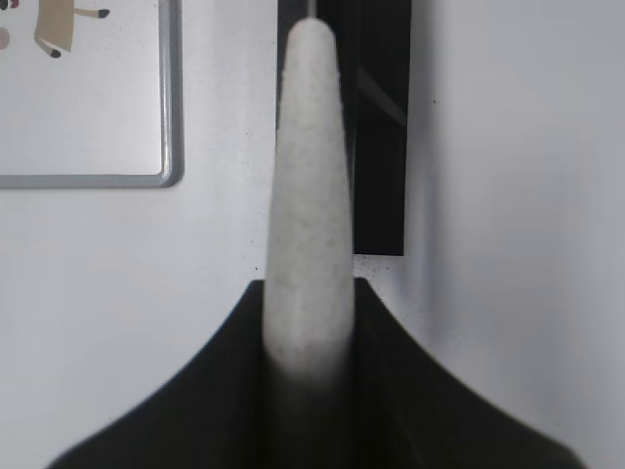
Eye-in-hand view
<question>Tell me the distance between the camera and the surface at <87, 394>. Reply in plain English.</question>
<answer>310 millimeters from the camera.</answer>
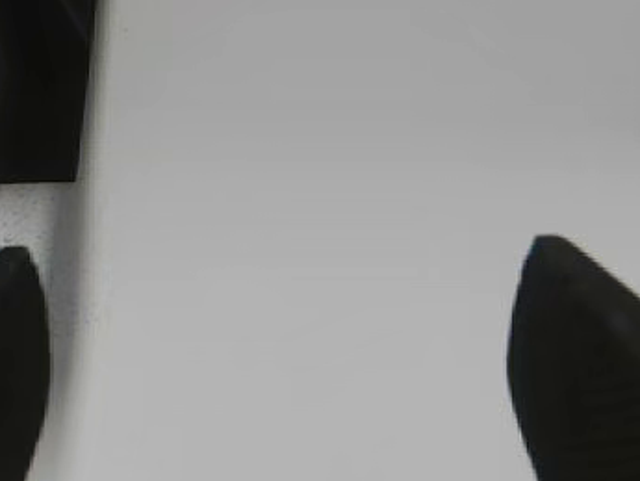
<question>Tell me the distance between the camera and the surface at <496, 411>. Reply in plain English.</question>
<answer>355 millimeters from the camera.</answer>
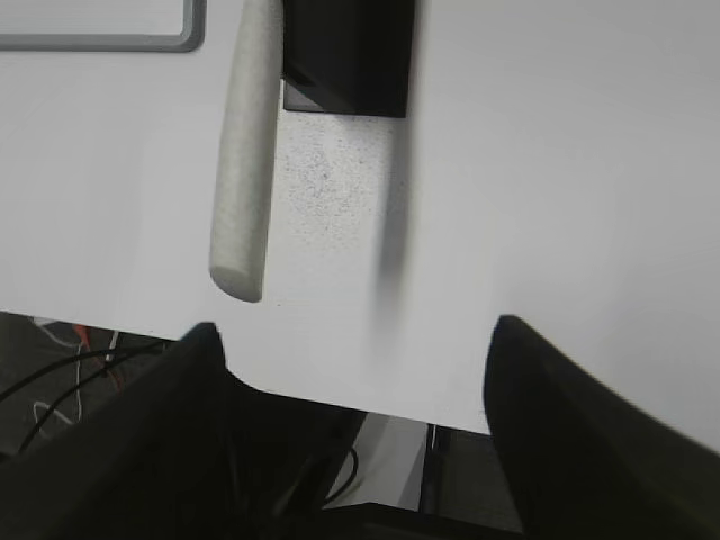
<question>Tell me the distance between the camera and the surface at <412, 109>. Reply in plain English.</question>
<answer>334 millimeters from the camera.</answer>
